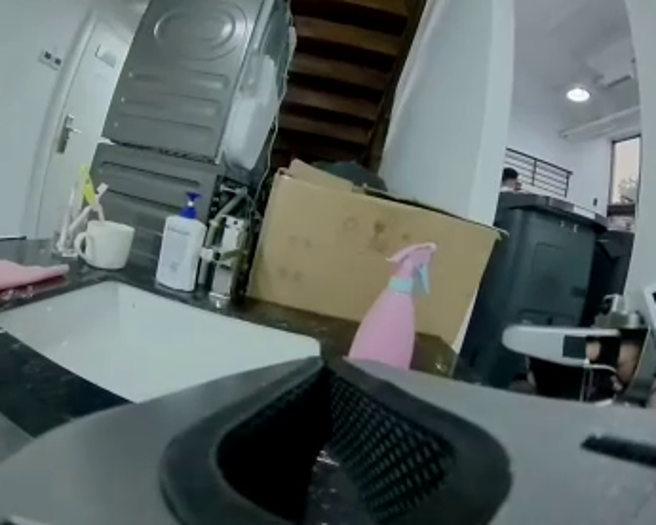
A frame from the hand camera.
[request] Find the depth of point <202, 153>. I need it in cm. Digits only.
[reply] 82.5
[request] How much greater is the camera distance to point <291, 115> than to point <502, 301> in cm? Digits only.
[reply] 128.3
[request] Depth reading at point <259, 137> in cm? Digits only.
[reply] 102.4
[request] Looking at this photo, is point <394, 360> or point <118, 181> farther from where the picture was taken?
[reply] point <118, 181>
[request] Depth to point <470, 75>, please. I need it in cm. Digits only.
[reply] 90.3
